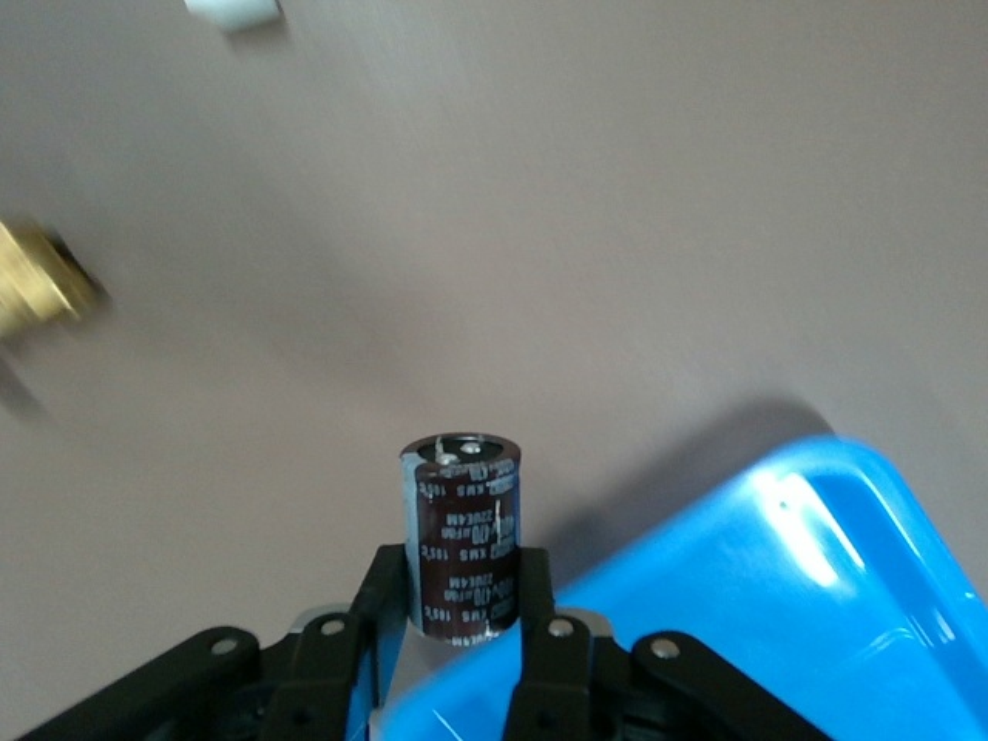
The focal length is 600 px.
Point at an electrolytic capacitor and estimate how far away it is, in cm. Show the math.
Location: (462, 533)
Edge pixels: (460, 433), (460, 646)
Apparent span = 646 - 433 = 213 px
Actual span ~ 5.3 cm
Distance = focal length * actual span / apparent span = 600 * 5.3 / 213 = 14.9 cm
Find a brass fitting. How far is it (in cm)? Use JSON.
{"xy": [40, 286], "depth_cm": 23.2}
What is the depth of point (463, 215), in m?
0.249
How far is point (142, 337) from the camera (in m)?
0.261
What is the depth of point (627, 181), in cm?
24.6
